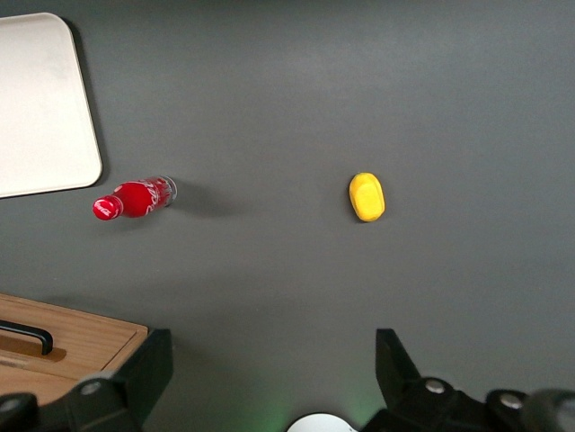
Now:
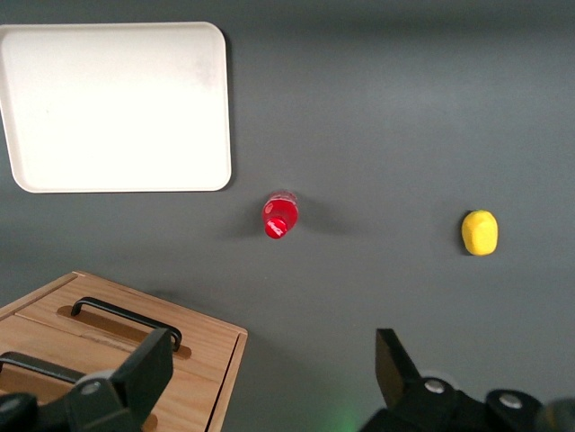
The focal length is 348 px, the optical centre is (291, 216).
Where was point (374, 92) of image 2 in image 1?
[233, 64]
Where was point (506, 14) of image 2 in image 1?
out of view
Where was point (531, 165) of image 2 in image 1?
[410, 120]
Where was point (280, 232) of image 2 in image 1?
[108, 213]
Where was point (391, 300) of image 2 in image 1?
[291, 278]
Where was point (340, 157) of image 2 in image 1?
[211, 136]
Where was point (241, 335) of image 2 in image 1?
[138, 332]
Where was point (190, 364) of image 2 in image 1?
[58, 365]
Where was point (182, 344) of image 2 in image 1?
[58, 346]
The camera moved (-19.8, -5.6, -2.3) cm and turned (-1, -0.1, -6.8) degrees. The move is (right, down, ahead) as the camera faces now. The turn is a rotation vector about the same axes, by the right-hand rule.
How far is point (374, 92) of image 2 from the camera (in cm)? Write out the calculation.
Same point in image 1: (233, 64)
Lens distortion: small
Without the rotation = (233, 64) rotated by (1, 0.1, 6.8) degrees = (252, 51)
Shift in x = 252 − 374 = -122 px
Pixels from centre = 252 − 291 = -39 px
Depth = (focal length × move right − pixels from centre × move ahead) / shift = (348 × (-19.8) − (-39) × (-2.3)) / (-122) = (-6890.4 − 89.7) / (-122) = -6980.1 / (-122) = 57.2 cm
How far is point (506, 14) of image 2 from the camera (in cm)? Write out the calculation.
Same point in image 1: out of view, so can't triangulate
Depth by eye ≈ 54.5 cm
